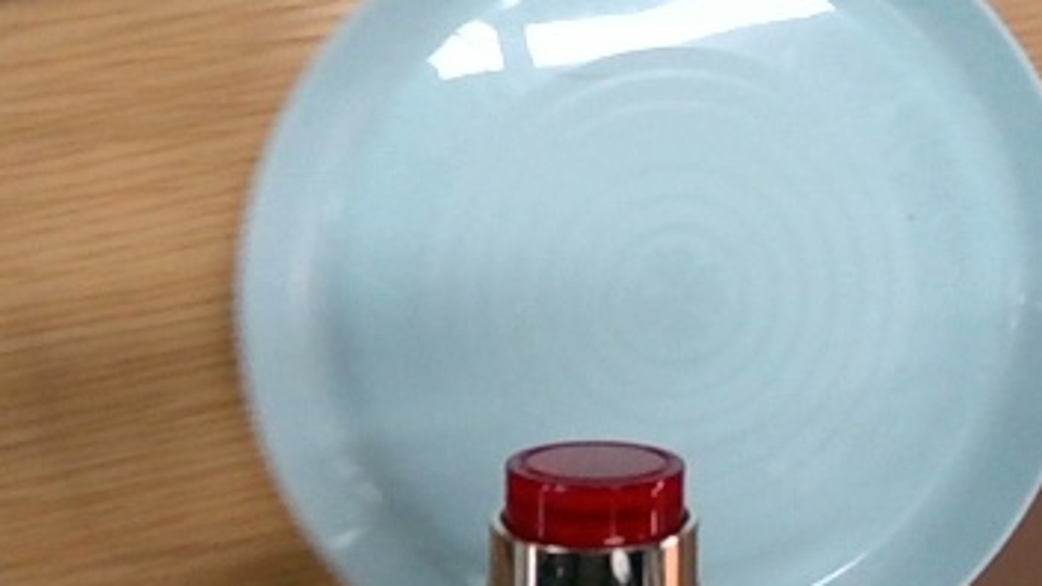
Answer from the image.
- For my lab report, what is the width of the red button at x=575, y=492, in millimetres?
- about 22 millimetres
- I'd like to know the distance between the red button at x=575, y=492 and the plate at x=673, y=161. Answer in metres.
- about 0.123 metres
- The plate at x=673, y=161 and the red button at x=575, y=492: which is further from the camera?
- the plate
